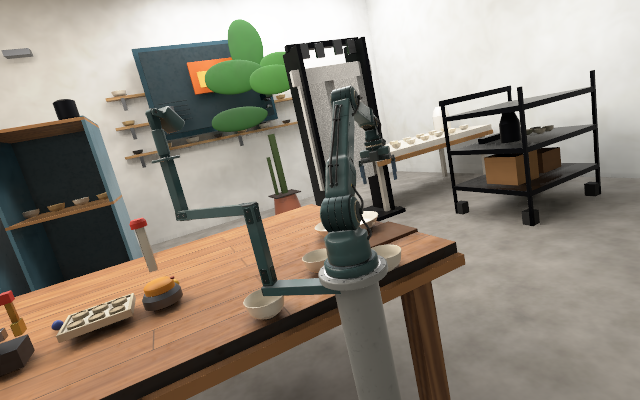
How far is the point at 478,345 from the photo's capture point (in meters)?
1.811

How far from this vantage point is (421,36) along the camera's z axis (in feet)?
19.502

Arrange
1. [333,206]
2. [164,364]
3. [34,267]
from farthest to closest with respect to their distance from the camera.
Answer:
[34,267], [164,364], [333,206]

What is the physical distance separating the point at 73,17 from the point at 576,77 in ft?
22.298

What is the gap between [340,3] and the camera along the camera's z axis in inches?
266.29

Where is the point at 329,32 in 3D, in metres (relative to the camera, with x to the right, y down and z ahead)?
(0.186, -3.277, 6.723)

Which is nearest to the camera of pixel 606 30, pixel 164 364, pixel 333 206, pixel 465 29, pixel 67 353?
pixel 333 206

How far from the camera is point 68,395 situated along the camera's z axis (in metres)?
0.836

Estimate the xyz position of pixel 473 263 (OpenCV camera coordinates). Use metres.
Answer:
(1.206, 0.499, 2.701)

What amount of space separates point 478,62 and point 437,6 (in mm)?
1205

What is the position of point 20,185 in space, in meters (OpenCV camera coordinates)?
(-3.066, -0.148, 3.518)

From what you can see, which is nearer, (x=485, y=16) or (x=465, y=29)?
(x=485, y=16)

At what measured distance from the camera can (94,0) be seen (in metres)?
5.100

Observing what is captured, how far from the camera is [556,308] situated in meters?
1.964

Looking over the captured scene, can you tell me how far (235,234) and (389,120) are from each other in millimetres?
6007

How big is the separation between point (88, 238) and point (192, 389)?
391.0cm

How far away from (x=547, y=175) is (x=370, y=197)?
2668mm

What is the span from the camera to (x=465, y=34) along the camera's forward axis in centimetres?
518.0

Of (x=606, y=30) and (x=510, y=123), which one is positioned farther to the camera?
(x=606, y=30)

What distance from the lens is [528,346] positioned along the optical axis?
172.8 centimetres

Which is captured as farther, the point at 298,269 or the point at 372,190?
the point at 372,190

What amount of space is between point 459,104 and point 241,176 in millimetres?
3938

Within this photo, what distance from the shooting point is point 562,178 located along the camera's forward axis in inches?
128.61
